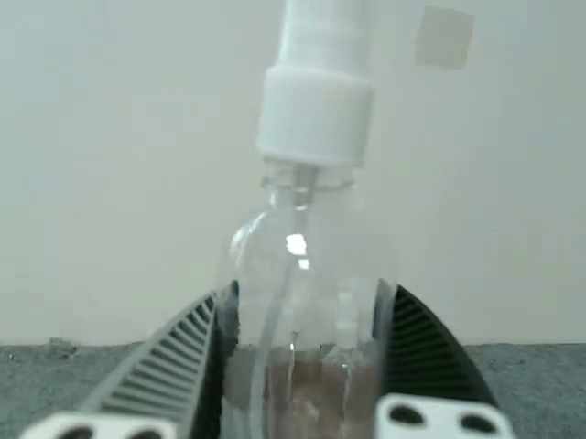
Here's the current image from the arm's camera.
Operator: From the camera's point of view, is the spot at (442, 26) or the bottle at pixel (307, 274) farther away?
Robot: From the camera's viewpoint, the farther of the bottle at pixel (307, 274) and the spot at (442, 26) is the spot at (442, 26).
